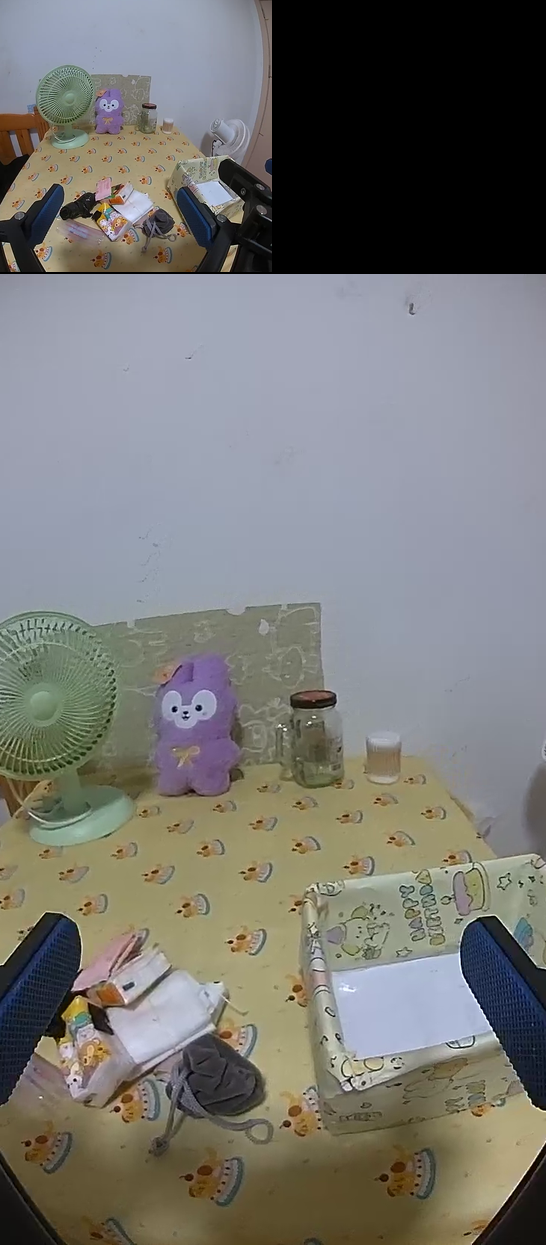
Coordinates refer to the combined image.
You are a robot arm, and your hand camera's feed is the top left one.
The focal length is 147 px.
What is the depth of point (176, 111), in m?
0.813
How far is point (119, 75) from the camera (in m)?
0.691
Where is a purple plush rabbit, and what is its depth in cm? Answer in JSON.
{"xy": [109, 112], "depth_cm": 67.1}
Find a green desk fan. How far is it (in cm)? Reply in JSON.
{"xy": [65, 105], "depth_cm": 45.2}
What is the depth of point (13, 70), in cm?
57.7
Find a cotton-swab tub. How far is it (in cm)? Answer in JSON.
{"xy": [168, 125], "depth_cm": 71.3}
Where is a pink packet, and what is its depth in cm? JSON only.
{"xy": [102, 187], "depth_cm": 36.0}
